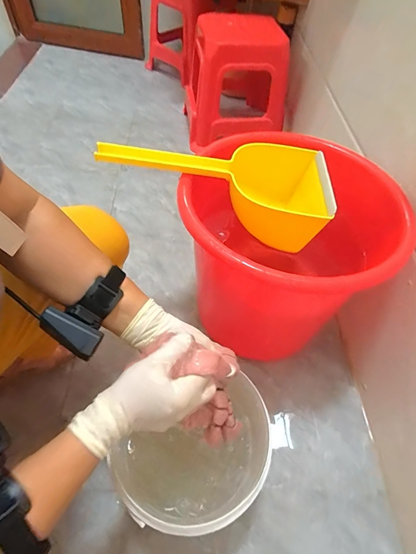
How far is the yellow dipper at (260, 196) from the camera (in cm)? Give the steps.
Opposite edges: (94, 158), (335, 197)
Physical span ≈ 40.8 cm
Span in the image = √((335 - 94)² + (197 - 158)²) = 244 px
Focal length ≈ 320 px
Distance = focal length · physical span / span in the image = 320 · 40.8 / 244 = 53.5 cm
